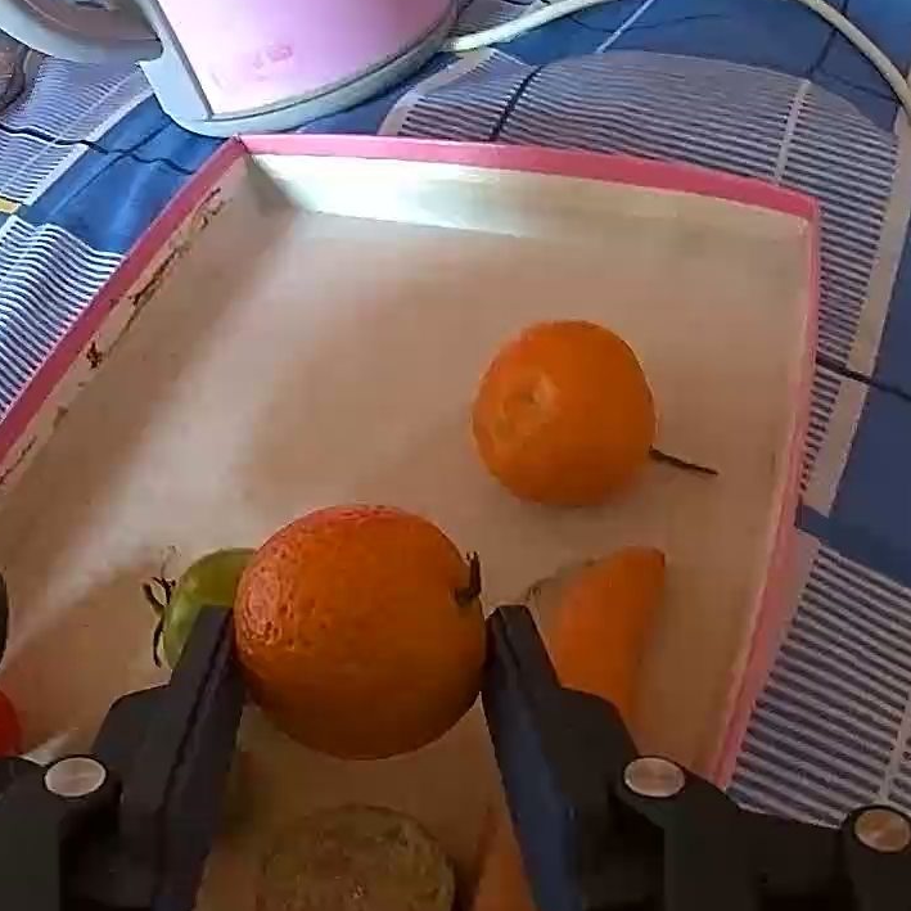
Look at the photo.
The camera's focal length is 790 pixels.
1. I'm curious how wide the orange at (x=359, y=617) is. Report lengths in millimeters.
Approx. 36 mm.
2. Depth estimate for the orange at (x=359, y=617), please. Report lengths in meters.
Approx. 0.104 m.
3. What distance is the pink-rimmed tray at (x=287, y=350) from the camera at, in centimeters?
Approx. 22.9 cm.
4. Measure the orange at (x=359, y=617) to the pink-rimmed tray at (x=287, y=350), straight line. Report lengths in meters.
Approx. 0.134 m.
